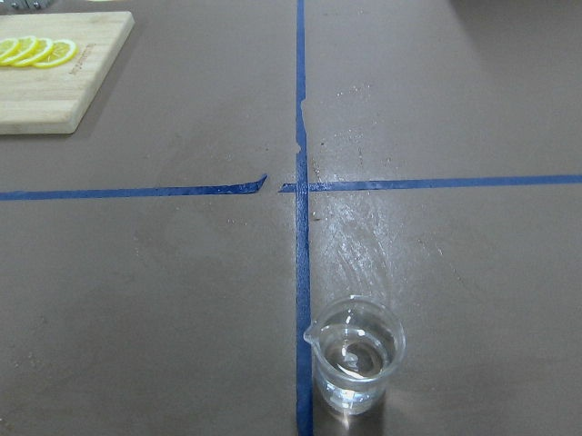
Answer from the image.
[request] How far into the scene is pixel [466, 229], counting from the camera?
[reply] about 34.4 centimeters
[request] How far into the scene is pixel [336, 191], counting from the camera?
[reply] about 37.7 centimeters
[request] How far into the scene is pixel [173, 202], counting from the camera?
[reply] about 37.6 centimeters
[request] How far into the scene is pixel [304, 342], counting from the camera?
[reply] about 28.9 centimeters
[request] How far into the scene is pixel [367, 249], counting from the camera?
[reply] about 33.6 centimeters
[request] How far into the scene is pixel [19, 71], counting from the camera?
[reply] about 49.1 centimeters
